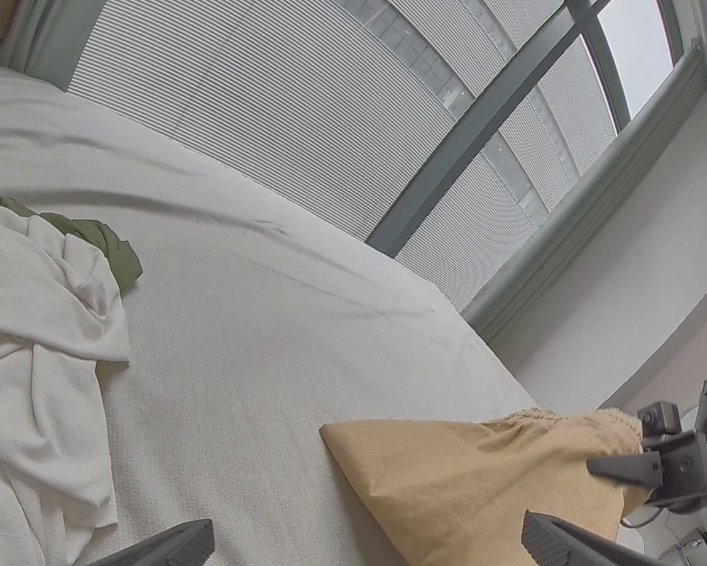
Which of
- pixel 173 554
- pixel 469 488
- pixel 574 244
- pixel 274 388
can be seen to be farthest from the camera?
pixel 574 244

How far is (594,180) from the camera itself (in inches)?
62.25

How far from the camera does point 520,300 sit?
6.184 feet

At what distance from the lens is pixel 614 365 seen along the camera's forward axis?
1.503 metres

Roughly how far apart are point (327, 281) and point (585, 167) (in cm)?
182.7

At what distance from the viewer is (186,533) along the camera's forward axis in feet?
0.218

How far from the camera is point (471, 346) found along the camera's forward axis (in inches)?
40.05

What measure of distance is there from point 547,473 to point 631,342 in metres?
1.940

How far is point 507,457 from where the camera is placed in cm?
21.0

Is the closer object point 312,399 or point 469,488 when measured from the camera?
point 469,488

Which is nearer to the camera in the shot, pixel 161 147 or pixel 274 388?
pixel 274 388

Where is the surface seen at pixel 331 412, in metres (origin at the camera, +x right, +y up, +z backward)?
(-0.023, -0.131, -0.312)

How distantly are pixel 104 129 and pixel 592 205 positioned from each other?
2203 millimetres

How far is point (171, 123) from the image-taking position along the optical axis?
966mm

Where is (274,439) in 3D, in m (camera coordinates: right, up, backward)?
(-0.065, -0.125, -0.239)

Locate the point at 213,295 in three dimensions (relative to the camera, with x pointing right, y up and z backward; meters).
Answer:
(-0.158, -0.010, -0.357)

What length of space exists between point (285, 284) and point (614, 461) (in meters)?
0.458

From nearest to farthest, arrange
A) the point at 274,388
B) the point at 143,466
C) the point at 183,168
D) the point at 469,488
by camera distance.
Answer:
the point at 143,466, the point at 469,488, the point at 274,388, the point at 183,168

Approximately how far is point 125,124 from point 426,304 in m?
1.034

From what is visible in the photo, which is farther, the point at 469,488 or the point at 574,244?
the point at 574,244

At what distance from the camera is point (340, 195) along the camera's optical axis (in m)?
1.378

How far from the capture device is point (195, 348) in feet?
0.886

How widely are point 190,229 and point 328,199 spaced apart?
95.7 cm
